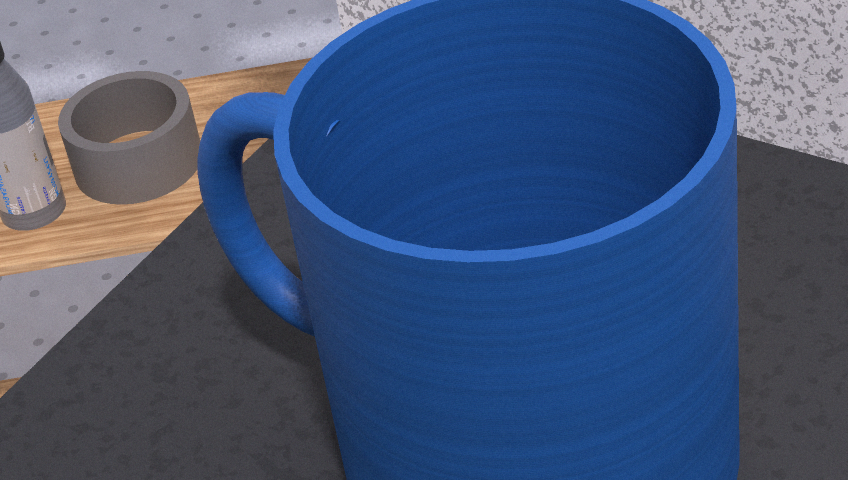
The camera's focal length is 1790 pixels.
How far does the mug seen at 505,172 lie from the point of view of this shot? 407 mm
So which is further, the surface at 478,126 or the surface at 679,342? The surface at 478,126
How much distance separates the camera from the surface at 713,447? 369 mm
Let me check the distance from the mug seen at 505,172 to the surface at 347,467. 76 mm
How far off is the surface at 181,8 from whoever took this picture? 1987 mm
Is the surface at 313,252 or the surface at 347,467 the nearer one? The surface at 313,252
